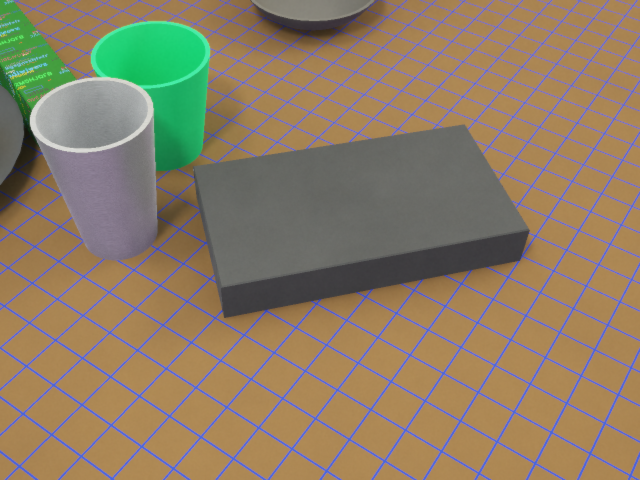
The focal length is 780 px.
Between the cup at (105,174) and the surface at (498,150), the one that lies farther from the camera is the surface at (498,150).
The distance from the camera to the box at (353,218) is 0.490 meters.
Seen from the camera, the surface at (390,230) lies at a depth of 0.483 meters.
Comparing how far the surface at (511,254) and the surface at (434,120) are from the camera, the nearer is the surface at (511,254).
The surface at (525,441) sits 0.421 meters from the camera.
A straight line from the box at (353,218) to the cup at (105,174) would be 0.152 meters long.
